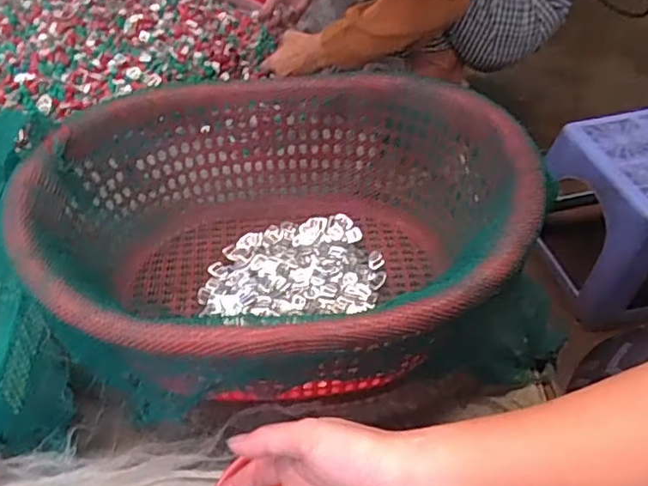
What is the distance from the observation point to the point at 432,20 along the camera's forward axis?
0.804m

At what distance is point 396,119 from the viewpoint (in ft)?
2.426

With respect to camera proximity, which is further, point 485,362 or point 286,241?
point 286,241

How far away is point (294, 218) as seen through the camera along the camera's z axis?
851 millimetres

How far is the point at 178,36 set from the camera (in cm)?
114.9

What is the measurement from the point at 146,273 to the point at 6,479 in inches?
11.52

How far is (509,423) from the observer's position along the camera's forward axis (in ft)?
1.004

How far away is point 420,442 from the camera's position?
0.988 ft

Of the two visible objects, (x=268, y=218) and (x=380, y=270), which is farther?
(x=268, y=218)

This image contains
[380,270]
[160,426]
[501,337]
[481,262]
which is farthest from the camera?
[380,270]

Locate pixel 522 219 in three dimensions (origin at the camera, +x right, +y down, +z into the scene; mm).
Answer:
(180, -21, 541)

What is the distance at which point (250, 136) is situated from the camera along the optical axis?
78.2 centimetres

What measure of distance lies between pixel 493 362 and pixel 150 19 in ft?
3.084

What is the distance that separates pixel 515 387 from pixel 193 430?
360 millimetres

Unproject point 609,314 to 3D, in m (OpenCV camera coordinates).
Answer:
(0.424, 0.108, 0.885)

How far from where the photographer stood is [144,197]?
774mm

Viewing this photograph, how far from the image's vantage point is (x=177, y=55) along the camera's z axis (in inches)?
42.16

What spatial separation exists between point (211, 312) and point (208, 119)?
0.246 m

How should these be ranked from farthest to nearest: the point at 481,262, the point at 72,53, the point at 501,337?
the point at 72,53, the point at 501,337, the point at 481,262

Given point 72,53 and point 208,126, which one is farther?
point 72,53

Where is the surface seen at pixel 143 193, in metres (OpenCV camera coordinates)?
(-0.242, -0.066, 0.771)

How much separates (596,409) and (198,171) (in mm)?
610

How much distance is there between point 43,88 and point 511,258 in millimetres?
832
